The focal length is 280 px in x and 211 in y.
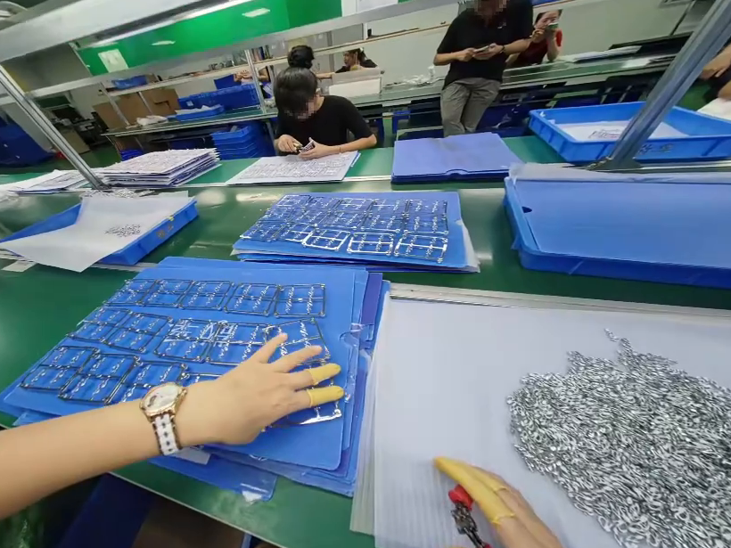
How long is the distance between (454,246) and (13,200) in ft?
7.699

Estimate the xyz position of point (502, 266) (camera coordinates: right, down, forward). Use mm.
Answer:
(289, -28, 709)

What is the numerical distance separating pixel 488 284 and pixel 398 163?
691 millimetres

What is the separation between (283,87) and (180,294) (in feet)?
3.335

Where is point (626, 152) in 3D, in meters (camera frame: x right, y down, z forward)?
(0.676, -0.438, 0.901)

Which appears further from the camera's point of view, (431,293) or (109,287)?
(109,287)

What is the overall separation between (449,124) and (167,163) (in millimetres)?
2142

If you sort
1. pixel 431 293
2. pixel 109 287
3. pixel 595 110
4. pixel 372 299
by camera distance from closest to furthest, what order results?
pixel 372 299 → pixel 431 293 → pixel 109 287 → pixel 595 110

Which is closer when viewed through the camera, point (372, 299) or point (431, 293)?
point (372, 299)

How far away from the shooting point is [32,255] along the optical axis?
52.3 cm

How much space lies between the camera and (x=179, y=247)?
0.777 meters

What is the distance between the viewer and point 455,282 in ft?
2.080

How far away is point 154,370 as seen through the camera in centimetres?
35.8

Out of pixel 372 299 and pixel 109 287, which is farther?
pixel 109 287

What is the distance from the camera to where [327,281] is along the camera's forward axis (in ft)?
1.678

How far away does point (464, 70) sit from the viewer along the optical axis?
75.82 inches

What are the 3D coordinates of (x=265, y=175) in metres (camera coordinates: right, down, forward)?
(-0.420, -0.555, 1.069)

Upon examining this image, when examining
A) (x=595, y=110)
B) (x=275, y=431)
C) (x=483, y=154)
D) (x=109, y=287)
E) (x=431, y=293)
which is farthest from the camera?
(x=595, y=110)

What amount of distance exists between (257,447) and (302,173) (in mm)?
1068

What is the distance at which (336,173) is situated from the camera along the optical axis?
100.3 cm

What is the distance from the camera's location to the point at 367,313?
0.479 metres

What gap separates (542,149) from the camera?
123.9 cm

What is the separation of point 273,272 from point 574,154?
3.311 ft
